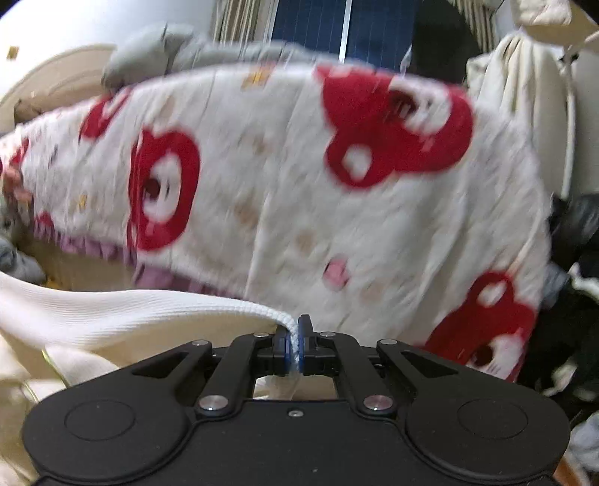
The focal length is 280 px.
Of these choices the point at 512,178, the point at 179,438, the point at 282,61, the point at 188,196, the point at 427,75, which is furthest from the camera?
the point at 427,75

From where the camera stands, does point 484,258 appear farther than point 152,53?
No

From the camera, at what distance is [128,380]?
0.193ft

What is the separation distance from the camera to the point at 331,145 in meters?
0.36

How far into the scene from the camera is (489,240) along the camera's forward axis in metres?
0.32

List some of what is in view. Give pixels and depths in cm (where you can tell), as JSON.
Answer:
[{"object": "bed quilt", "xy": [292, 186], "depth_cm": 38.0}, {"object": "cream shirt", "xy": [112, 314]}]

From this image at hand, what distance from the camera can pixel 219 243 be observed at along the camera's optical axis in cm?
43.7

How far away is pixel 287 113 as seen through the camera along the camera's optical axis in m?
0.37

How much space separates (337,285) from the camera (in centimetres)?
38.5

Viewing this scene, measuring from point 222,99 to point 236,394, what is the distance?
456mm

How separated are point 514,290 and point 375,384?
39.4 cm

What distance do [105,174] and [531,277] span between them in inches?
31.27

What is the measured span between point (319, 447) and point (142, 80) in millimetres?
759

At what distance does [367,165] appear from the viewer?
0.35m

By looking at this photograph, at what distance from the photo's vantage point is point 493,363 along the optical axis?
33.7cm

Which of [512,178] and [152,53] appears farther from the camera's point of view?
[152,53]

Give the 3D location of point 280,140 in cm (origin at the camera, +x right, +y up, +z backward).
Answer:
(-2.0, 17.1, -37.6)

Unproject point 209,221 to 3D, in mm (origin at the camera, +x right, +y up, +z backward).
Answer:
(-135, 60, -431)
